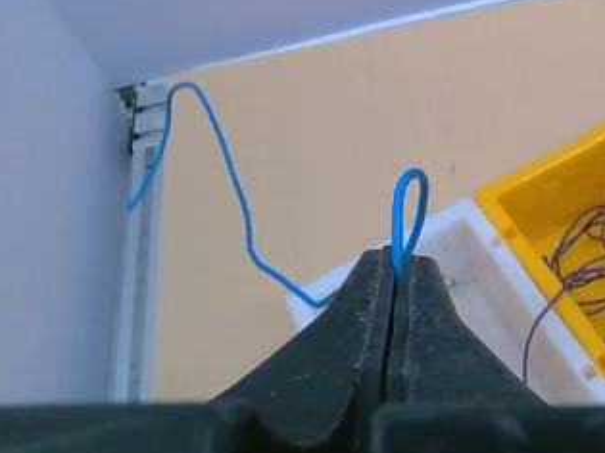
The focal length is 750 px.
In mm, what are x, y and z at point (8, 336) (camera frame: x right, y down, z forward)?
(-162, 61, 458)

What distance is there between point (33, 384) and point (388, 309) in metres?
0.402

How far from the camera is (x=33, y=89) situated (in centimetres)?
55.0

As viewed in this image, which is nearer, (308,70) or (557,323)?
(557,323)

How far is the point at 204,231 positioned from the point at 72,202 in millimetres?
95

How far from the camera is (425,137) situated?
1.822 feet

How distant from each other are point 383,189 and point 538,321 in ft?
0.635

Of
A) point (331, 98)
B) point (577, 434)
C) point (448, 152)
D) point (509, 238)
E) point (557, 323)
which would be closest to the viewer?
point (577, 434)

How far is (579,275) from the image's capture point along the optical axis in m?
0.451

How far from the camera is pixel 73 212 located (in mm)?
567

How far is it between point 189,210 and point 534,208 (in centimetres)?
25.9

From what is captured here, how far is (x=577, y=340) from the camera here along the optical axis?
0.364m

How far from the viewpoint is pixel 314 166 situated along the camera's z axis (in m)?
0.569

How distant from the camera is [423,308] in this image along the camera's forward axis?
10.9 centimetres

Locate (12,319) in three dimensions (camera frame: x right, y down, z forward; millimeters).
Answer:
(-162, 52, 463)

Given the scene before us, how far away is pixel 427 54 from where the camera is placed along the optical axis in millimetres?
600

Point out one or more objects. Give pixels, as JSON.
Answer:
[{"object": "blue cable", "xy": [410, 210]}]
